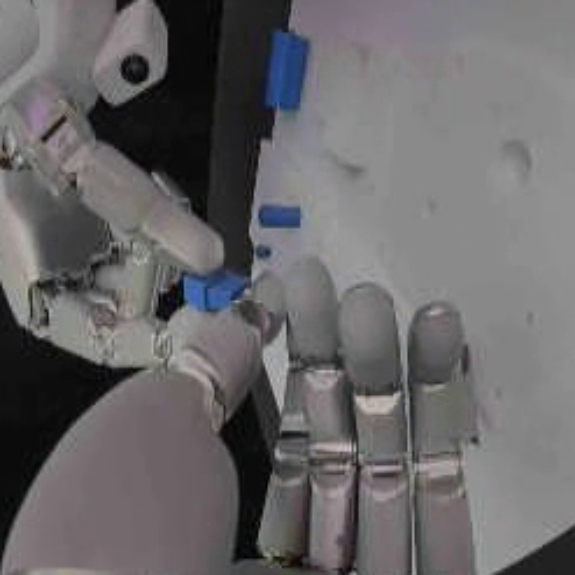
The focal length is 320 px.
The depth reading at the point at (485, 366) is 120 mm.
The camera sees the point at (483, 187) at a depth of 122 mm.
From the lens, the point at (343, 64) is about 211 mm away.
